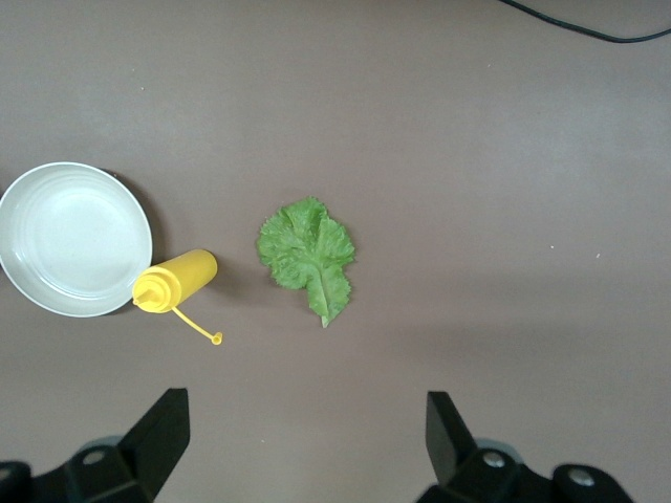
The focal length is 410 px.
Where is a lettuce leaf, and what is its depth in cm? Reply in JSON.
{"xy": [306, 248], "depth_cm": 52.3}
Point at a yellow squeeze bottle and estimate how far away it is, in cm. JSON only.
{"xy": [171, 282], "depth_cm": 40.0}
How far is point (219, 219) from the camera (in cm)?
53.2
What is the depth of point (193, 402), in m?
0.576
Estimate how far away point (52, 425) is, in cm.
58.1
